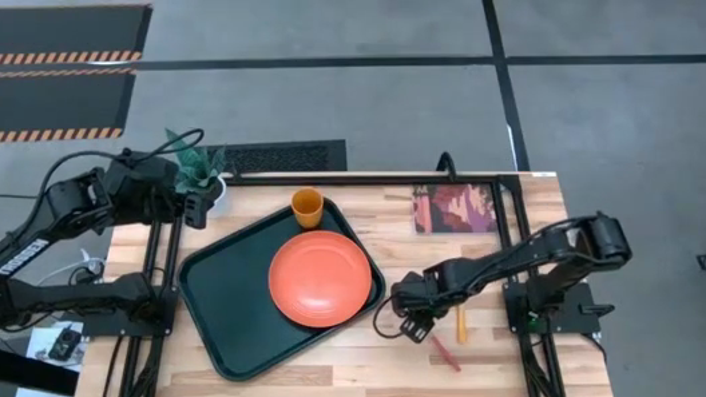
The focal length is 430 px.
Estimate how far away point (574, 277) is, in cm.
78.2
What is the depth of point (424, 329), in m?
0.91
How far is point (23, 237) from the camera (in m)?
0.63
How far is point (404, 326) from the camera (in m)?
0.91
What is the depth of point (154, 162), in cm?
66.2
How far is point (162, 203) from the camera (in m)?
0.73
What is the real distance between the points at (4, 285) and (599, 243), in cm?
98.5
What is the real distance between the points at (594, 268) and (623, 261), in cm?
4.1
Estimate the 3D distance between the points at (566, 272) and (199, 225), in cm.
66.8
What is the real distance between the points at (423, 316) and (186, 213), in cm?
53.2
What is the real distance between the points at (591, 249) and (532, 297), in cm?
24.4
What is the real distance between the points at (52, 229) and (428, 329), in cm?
70.9
